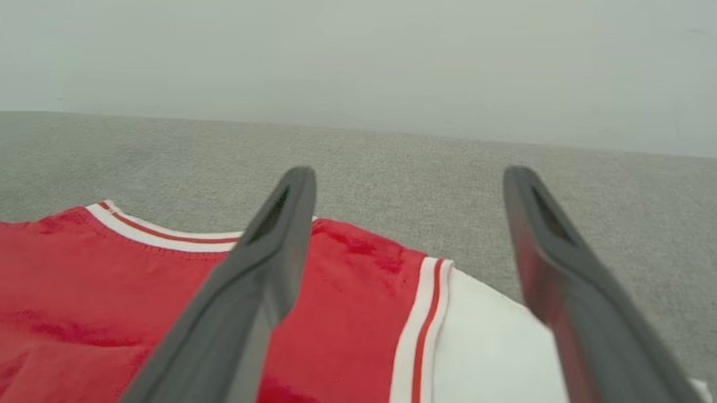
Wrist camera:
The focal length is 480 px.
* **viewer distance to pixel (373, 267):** 27.0 centimeters.
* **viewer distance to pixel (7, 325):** 26.0 centimeters.
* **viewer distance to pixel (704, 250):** 27.1 centimeters.
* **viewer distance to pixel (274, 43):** 63.4 centimeters.
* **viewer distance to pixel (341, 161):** 39.8 centimeters.
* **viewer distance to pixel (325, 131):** 45.9 centimeters.
